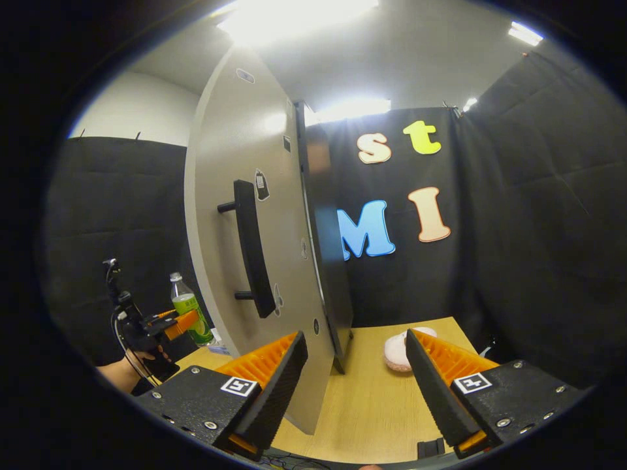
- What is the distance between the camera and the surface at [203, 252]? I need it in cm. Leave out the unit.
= 16.1
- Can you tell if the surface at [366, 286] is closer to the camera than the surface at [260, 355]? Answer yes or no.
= No.
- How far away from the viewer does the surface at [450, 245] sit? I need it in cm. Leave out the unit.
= 83.4
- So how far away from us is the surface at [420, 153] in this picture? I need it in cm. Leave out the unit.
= 94.6
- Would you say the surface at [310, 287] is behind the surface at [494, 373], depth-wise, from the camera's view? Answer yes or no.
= Yes.
